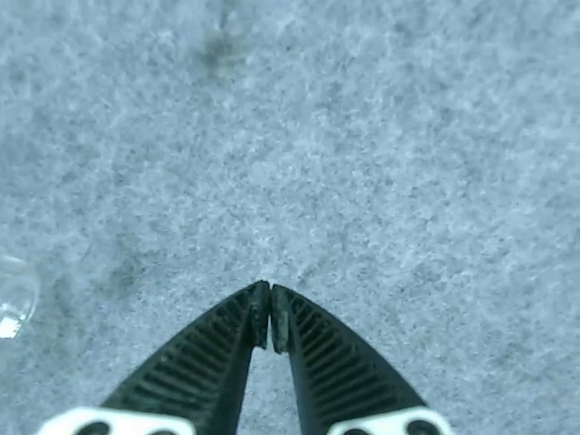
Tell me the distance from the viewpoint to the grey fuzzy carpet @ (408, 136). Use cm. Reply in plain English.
I'd estimate 13.4 centimetres.
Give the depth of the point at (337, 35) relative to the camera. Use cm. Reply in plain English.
Somewhere near 12.5 centimetres.
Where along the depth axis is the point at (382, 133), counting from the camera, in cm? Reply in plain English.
Roughly 13.4 centimetres.
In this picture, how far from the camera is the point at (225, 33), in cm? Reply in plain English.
The depth is 12.5 centimetres.
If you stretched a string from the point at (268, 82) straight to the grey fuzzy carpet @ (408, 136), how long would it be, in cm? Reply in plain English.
I'd say 4.8 centimetres.
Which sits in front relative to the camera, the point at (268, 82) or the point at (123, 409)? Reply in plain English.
Closer: the point at (123, 409)
